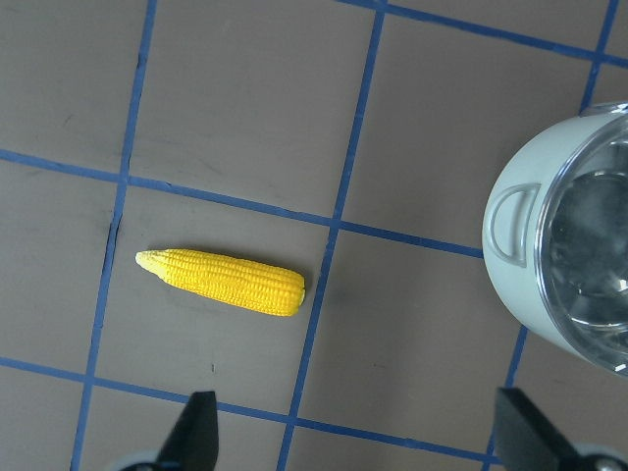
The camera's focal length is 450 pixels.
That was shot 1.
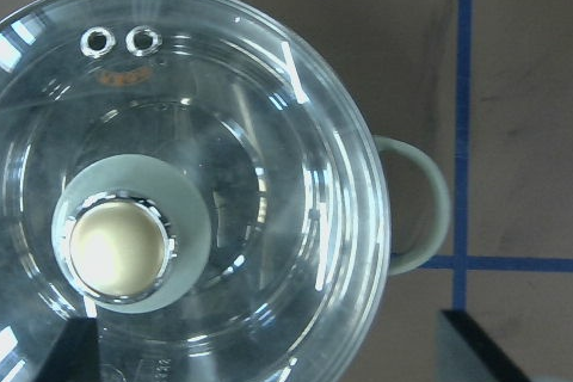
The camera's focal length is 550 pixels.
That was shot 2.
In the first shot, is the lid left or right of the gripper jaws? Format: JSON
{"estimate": "right"}
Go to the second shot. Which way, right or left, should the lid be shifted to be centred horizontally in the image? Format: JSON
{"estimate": "right"}
